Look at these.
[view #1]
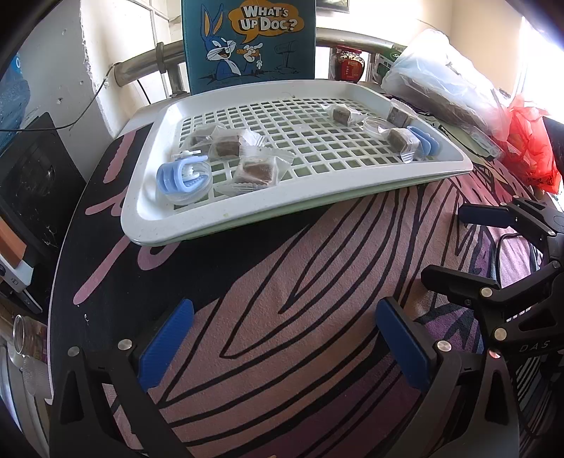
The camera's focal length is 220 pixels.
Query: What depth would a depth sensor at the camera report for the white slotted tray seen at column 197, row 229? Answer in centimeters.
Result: It's 10 cm away.
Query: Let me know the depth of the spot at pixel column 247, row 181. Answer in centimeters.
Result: Close to 13 cm.
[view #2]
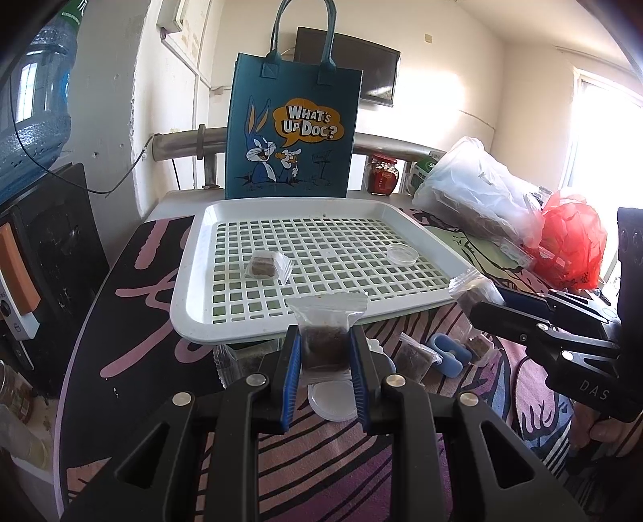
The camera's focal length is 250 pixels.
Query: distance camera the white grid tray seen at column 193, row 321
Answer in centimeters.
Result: Somewhere near 15 cm.
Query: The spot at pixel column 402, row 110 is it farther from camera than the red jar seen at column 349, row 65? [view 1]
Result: No
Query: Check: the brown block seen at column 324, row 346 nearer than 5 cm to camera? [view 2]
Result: No
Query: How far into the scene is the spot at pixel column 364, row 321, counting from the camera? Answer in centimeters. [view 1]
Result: 11 cm, roughly.
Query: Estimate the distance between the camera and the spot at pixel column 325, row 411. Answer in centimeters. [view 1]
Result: Somewhere near 8 cm.
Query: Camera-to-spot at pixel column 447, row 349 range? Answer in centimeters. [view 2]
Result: 18 cm or so.
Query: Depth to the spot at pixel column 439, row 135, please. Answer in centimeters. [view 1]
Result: About 19 cm.
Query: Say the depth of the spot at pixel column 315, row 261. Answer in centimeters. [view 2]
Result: It's roughly 28 cm from the lens.
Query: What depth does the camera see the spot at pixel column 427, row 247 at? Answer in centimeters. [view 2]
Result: Somewhere near 33 cm.
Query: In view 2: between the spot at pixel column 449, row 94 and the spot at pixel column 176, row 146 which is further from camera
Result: The spot at pixel column 449, row 94 is further away.
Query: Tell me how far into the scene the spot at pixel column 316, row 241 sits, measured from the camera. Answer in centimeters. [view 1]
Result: About 14 cm.
